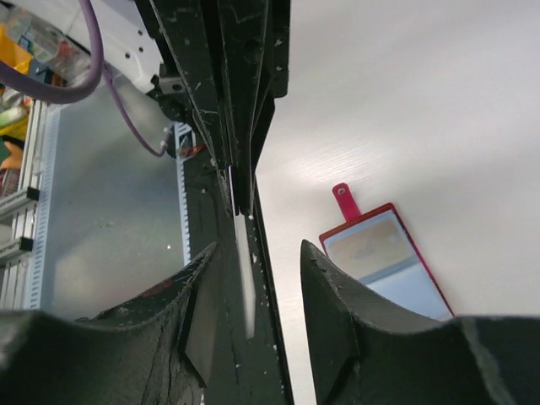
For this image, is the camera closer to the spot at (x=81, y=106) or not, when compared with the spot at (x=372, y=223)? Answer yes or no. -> No
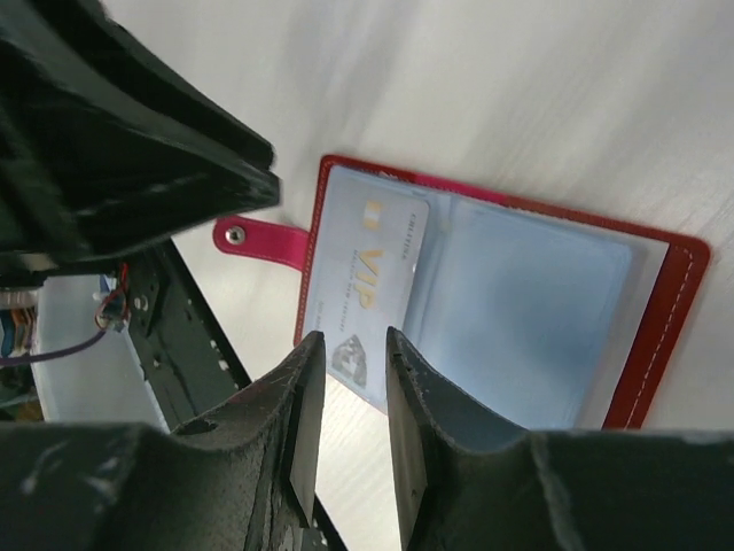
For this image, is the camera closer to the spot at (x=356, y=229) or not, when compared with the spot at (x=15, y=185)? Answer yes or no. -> No
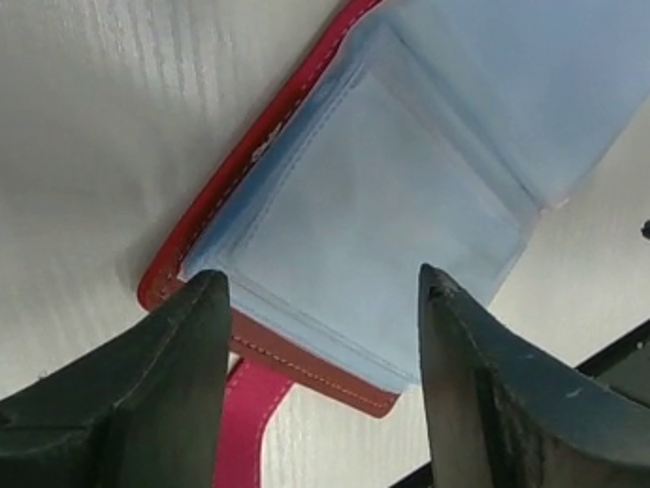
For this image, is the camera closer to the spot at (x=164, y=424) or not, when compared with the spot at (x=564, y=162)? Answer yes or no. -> Yes
